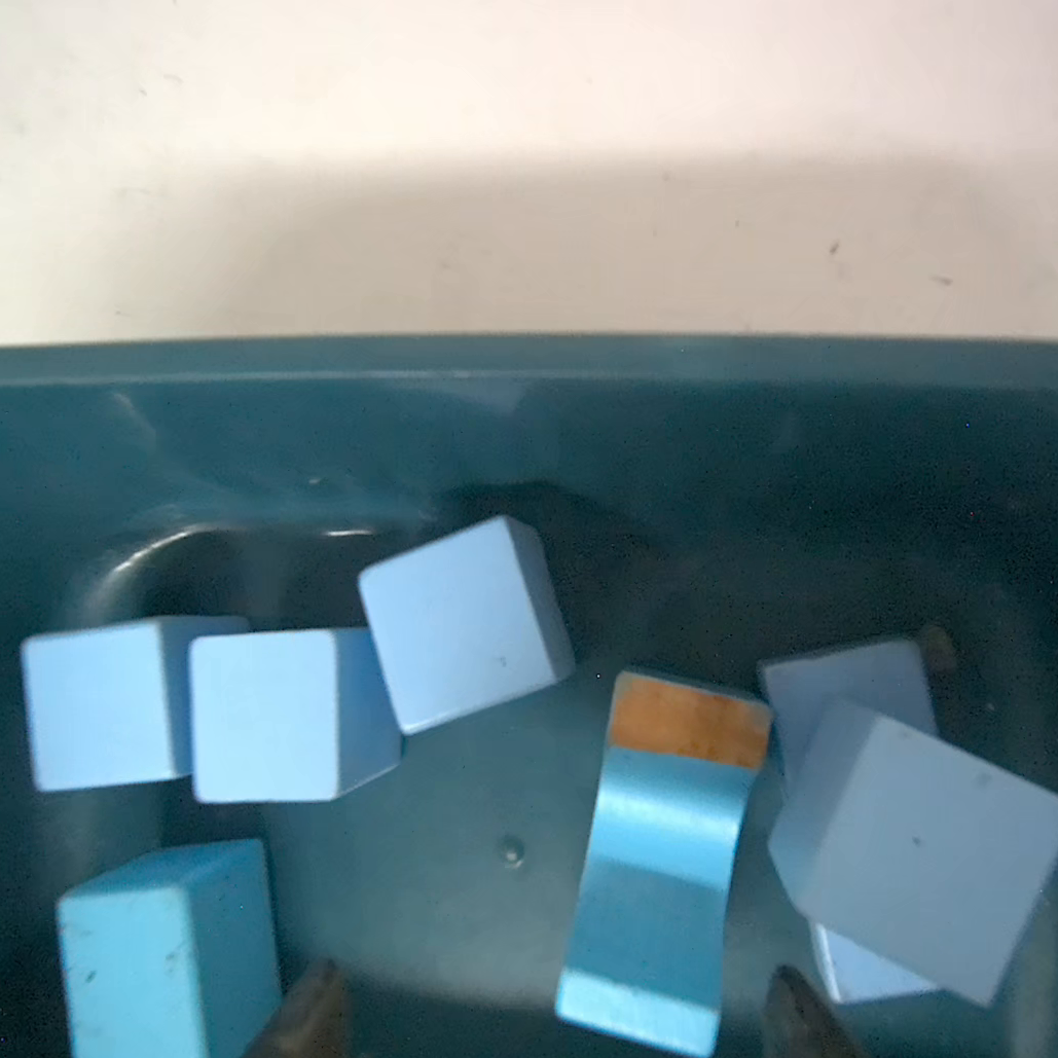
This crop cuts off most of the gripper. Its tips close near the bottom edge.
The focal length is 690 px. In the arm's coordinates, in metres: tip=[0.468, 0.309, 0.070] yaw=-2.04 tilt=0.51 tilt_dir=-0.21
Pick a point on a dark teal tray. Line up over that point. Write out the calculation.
Dark teal tray: at (534, 363)
Where the gripper would land: (588, 921)
Offset right in the image ≈ -0.004 m
Offset up in the image ≈ 0.080 m
Image right, in the arm's axes = (cos(yaw), sin(yaw)) = (cos(-2.04), sin(-2.04)) = (-0.452, -0.892)
Image up, in the arm's axes = (-sin(yaw), cos(yaw)) = (0.892, -0.452)
Move = offset right × image right + offset up × image up = -0.004 × (-0.452, -0.892) + 0.080 × (0.892, -0.452) = (0.073, -0.033) m
Goal = tip + move = (0.468, 0.309) + (0.073, -0.033) = (0.541, 0.276) m
Length of the move = √(0.073² + (-0.033)²) = 0.080 m
Lined up already (within 0.02 m)? 0.080 ≥ 0.02, so no
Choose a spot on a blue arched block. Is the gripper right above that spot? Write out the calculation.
Blue arched block: at (662, 854)
Where the gripper would land: (588, 921)
Offset right in the image ≈ 0.013 m
Offset up in the image ≈ 0.010 m
Image right, in the arm's axes = (cos(yaw), sin(yaw)) = (cos(-2.04), sin(-2.04)) = (-0.452, -0.892)
Image up, in the arm's axes = (-sin(yaw), cos(yaw)) = (0.892, -0.452)
Move = offset right × image right + offset up × image up = 0.013 × (-0.452, -0.892) + 0.010 × (0.892, -0.452) = (0.003, -0.016) m
Goal = tip + move = (0.468, 0.309) + (0.003, -0.016) = (0.471, 0.293) m
Length of the move = √(0.003² + (-0.016)²) = 0.016 m
Lined up (within 0.02 m)? 0.016 < 0.02, so yes
